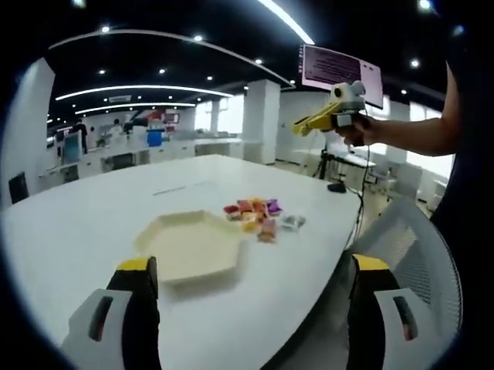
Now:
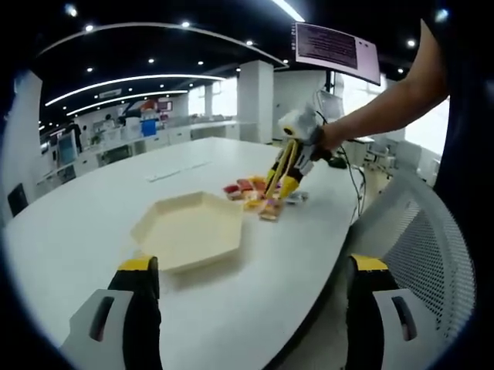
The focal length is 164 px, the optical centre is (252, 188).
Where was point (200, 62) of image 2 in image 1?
[209, 77]
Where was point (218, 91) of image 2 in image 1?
[225, 107]
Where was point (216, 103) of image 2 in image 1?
[222, 120]
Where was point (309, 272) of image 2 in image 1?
[300, 293]
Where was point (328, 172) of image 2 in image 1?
[326, 196]
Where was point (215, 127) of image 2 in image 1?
[220, 144]
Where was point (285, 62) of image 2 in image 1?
[292, 82]
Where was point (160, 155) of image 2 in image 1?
[164, 168]
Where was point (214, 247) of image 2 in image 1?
[212, 264]
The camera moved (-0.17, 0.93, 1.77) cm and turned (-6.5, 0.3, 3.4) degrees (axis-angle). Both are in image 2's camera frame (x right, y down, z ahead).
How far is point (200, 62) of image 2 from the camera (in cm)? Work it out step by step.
Same point in image 1: (209, 77)
Lens distortion: too large to triangulate
Estimated depth: about 359.4 cm
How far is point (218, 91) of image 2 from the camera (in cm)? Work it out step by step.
Same point in image 1: (225, 107)
Lens distortion: too large to triangulate
Estimated depth: about 504.2 cm
